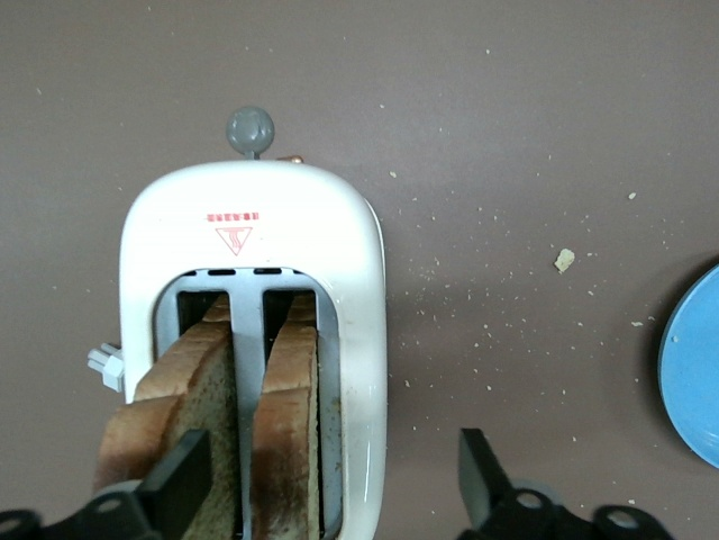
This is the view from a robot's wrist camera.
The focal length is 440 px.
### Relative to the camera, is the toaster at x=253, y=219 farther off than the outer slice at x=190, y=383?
Yes.

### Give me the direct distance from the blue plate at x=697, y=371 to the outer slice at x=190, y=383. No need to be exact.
399 millimetres.

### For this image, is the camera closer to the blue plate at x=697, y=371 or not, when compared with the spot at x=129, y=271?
No.

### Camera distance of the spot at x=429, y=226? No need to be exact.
359 millimetres.

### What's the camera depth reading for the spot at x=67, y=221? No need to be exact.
362 millimetres.

